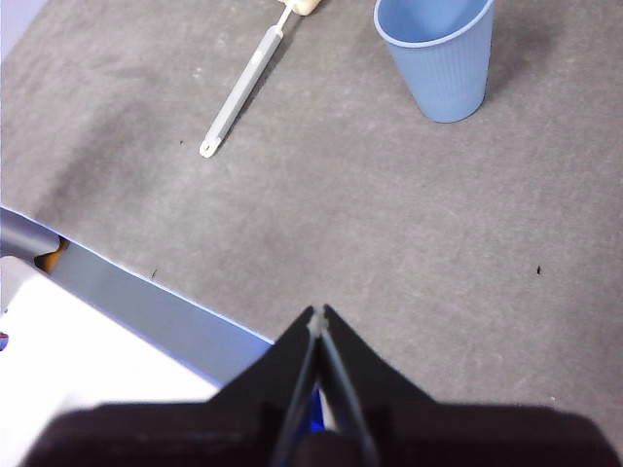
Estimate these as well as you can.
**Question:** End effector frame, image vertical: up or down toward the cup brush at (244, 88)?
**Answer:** Up.

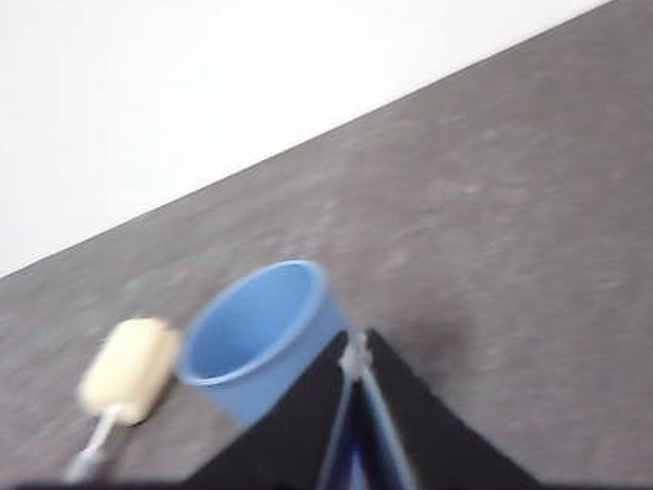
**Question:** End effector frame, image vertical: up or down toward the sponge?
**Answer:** Down.

